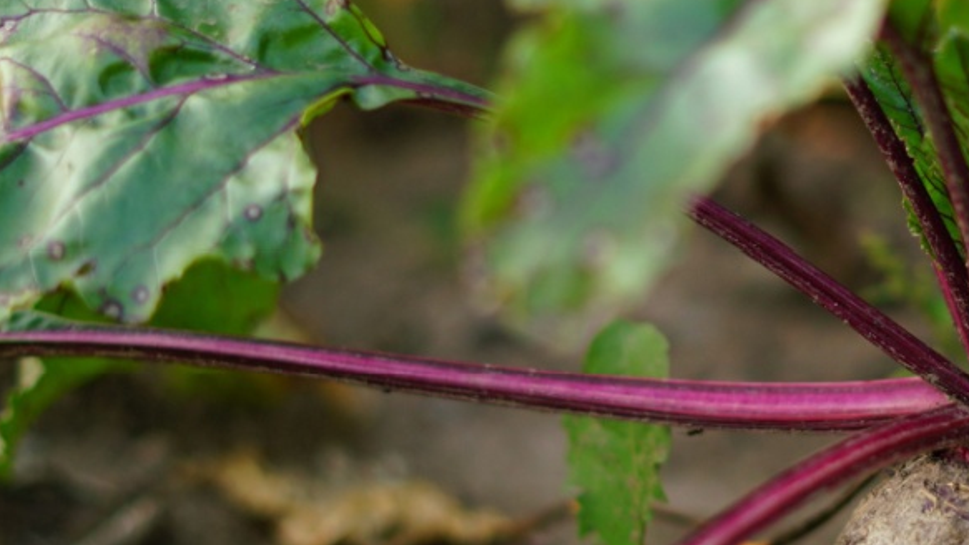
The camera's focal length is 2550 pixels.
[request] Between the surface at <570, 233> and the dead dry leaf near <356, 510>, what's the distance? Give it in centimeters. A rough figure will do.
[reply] 29 centimeters
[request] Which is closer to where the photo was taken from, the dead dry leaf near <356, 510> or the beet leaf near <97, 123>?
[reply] the beet leaf
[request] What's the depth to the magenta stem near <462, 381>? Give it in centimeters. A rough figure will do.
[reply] 41 centimeters
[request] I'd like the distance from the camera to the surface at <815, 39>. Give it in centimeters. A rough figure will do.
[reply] 32 centimeters
